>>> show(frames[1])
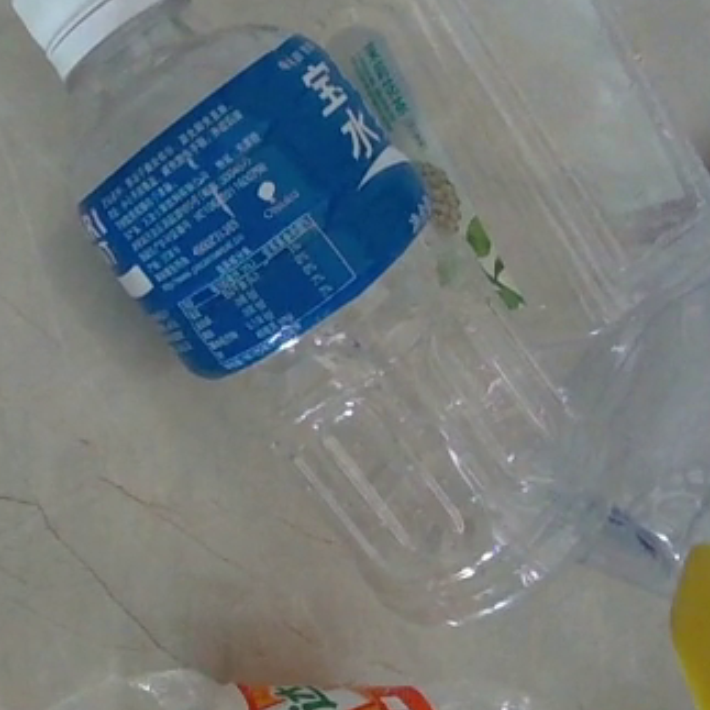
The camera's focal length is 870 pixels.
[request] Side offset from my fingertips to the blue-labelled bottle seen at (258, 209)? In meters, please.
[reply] right 0.004
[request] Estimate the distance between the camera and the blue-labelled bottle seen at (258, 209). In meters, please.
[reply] 0.156
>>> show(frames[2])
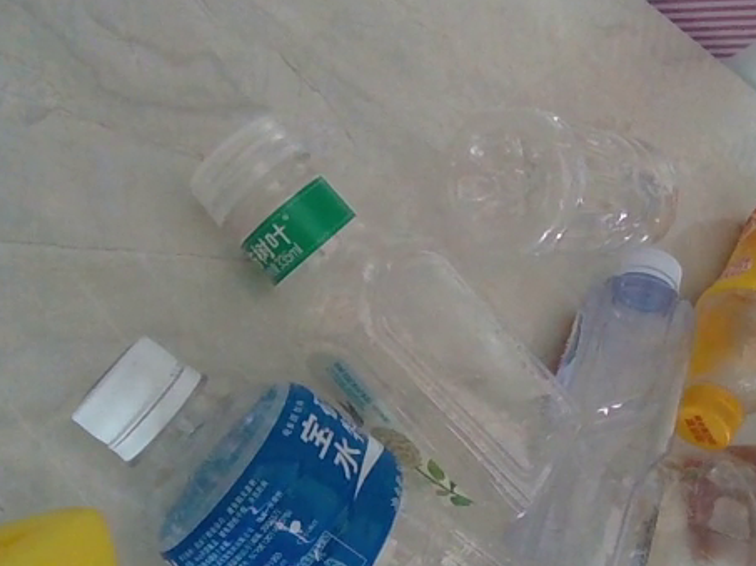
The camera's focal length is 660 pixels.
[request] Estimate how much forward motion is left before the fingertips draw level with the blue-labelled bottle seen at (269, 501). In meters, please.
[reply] 0.062
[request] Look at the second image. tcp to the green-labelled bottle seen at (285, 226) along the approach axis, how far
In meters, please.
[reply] 0.137
